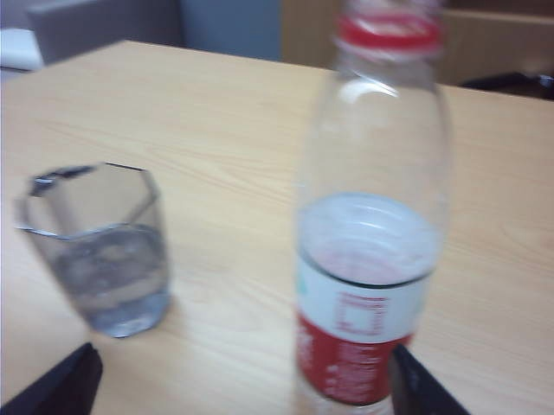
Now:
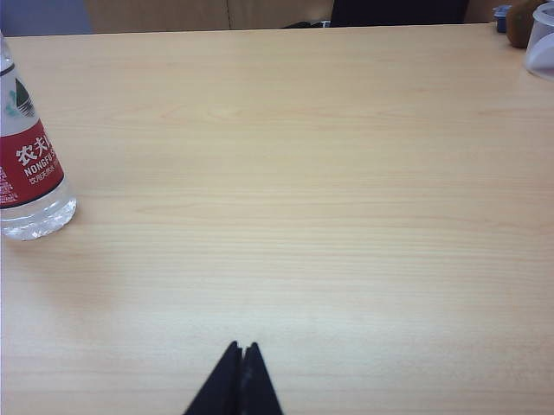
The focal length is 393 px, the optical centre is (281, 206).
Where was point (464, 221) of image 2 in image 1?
out of view
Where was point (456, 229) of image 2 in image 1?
out of view
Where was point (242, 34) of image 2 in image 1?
[489, 99]
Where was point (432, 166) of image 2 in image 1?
out of view
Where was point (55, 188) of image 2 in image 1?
hidden
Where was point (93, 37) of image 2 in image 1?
[311, 73]
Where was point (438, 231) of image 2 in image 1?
out of view
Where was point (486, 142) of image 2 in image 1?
out of view
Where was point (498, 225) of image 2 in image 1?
out of view
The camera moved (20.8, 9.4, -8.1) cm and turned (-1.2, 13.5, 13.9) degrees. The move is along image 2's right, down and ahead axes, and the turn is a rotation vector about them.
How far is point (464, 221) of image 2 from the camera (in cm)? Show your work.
In image 1: out of view, so can't triangulate
Depth ~ 31.0 cm
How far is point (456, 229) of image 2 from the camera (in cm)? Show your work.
In image 1: out of view, so can't triangulate
Depth ~ 30.3 cm
